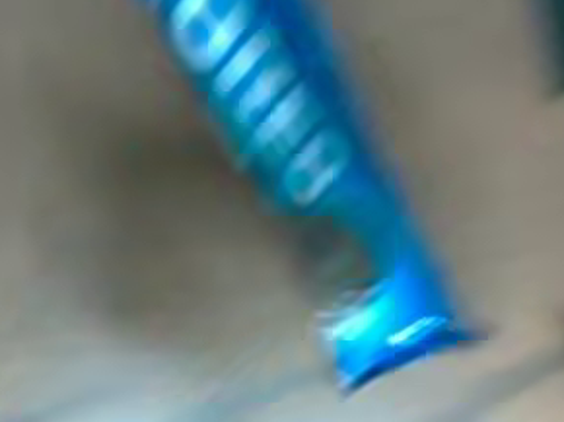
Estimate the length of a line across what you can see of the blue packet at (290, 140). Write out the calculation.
Actual span ~ 4.5 cm
Edges: (240, 166), (355, 109)
Span in pixels = sqrt((355 - 240)**2 + (166 - 109)**2) = 128 px
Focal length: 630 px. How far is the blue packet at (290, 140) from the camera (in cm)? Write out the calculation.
Distance from the camera = focal length * actual span / span in pixels = 630 * 4.5 / 128 = 22.1 cm
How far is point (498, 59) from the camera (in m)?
0.263
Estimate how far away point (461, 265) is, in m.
0.254
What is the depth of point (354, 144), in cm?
21.5
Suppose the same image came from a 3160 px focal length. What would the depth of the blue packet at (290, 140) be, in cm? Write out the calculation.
Distance from the camera = focal length * actual span / span in pixels = 3160 * 4.5 / 128 = 111.1 cm
